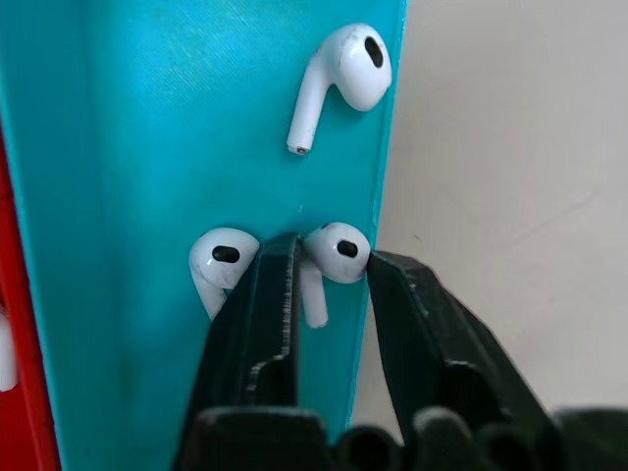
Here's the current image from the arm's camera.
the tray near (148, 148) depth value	99 mm
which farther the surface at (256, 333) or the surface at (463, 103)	the surface at (463, 103)
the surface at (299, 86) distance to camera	101 mm
